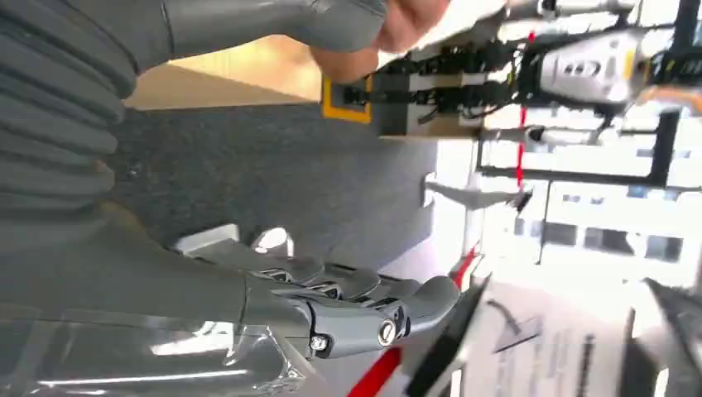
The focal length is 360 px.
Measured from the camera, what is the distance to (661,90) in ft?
4.909

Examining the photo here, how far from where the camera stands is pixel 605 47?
1.551 metres

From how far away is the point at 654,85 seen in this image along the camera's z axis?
4.996 ft

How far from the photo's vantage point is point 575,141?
5.673ft

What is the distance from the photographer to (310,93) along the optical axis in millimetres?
711

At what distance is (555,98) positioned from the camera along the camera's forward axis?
168.1cm
